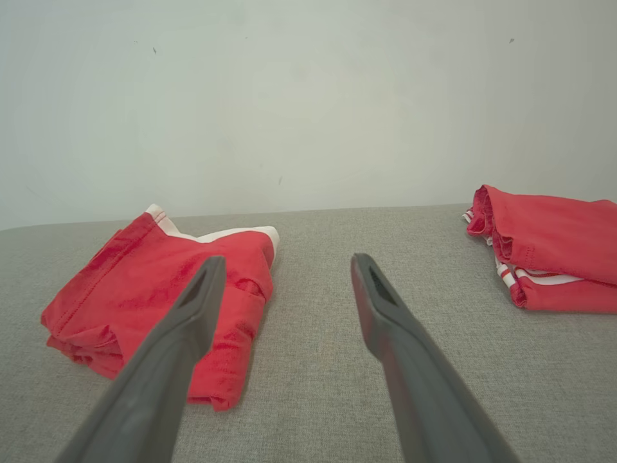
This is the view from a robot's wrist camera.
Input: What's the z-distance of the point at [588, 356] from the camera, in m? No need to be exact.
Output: Maybe 0.21 m.
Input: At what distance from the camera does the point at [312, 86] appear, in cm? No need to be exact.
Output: About 55 cm.
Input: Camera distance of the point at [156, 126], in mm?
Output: The camera is 606 mm from the point at [156, 126].
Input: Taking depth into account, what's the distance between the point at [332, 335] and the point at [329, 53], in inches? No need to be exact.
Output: Just about 18 in.
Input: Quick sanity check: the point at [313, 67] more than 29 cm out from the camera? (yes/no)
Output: yes
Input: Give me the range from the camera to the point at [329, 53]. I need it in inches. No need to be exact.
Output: About 21 in from the camera.
